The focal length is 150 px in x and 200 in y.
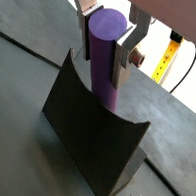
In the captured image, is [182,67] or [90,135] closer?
[90,135]

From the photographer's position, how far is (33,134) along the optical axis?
151 millimetres

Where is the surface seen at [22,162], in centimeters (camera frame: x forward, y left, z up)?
(11.6, 6.1, -3.9)

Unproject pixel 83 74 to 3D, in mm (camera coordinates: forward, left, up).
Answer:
(487, 48, 57)

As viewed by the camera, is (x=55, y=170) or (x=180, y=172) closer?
(x=55, y=170)

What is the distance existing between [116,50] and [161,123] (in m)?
0.330

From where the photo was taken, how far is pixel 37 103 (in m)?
0.206

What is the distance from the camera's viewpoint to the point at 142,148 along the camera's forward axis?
352mm

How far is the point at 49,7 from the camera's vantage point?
440 mm

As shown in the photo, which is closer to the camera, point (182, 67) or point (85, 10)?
point (85, 10)

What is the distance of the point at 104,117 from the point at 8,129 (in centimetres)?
9.1

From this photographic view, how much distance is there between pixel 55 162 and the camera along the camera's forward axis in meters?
0.142

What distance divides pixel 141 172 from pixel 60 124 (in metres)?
0.182

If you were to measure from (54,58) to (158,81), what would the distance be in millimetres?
370

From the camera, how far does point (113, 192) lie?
157 mm

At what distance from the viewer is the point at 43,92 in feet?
0.817

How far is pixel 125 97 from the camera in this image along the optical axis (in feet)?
1.435

